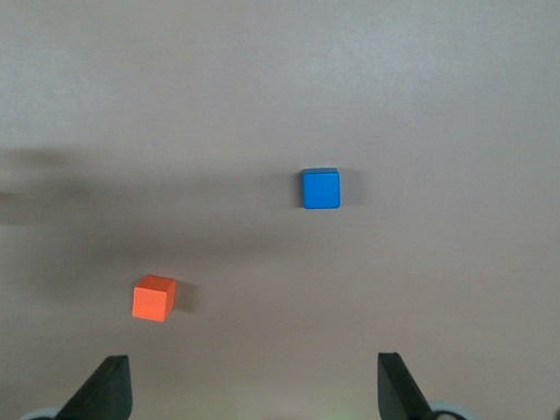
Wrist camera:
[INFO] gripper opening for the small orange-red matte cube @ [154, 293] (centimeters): 5.8
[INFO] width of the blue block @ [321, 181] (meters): 0.048
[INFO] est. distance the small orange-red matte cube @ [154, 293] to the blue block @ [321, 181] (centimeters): 29.6
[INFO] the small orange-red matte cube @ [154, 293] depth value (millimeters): 623
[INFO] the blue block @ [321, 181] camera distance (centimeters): 57.1
